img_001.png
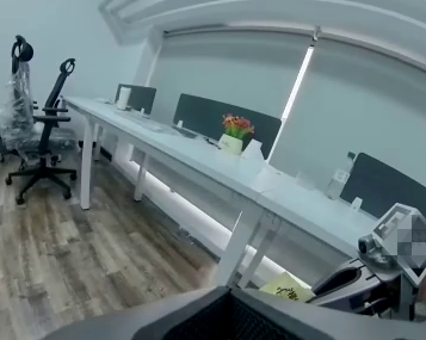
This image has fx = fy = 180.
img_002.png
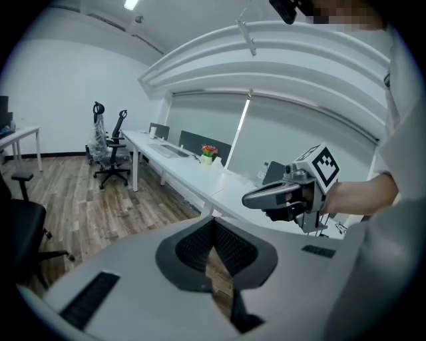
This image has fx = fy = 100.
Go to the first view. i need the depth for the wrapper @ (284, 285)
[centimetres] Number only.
19.8
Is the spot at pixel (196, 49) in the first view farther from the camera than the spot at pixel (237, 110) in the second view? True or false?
true
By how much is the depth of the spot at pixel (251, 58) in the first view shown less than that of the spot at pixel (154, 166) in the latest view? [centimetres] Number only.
79.8
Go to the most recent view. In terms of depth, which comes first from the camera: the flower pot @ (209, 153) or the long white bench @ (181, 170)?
long white bench
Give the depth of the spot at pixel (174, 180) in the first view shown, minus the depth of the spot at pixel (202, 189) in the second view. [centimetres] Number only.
133.9
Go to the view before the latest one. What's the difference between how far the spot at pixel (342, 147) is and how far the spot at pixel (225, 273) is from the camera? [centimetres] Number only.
49.9
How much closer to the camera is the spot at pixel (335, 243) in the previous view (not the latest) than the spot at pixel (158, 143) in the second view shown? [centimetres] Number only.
100.2
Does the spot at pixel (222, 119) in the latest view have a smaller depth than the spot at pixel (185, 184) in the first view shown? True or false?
true
